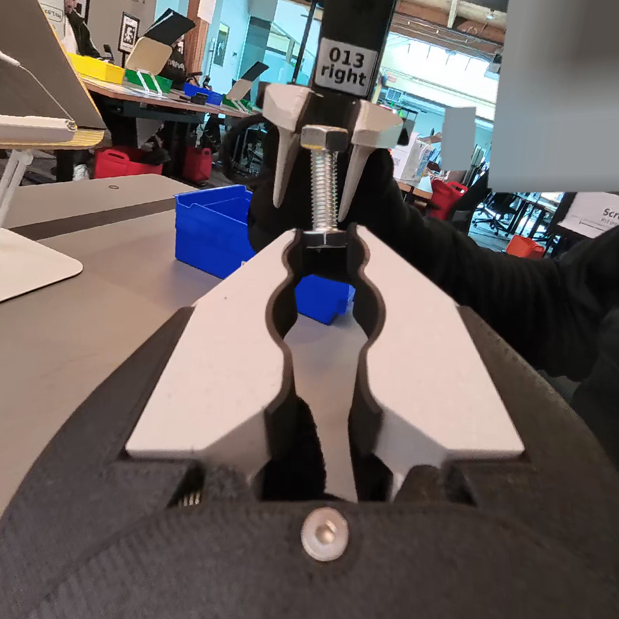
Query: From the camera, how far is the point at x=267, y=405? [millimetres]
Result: Roughly 73 millimetres.
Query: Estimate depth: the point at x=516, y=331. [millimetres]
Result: 354 millimetres.
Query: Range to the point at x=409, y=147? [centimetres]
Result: The camera is 183.9 centimetres from the point at x=409, y=147.
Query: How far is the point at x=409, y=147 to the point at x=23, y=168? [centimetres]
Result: Close to 177.5 centimetres.
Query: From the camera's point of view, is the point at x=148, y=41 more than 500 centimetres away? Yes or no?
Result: no
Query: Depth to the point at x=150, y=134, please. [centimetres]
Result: Its depth is about 295.6 centimetres.
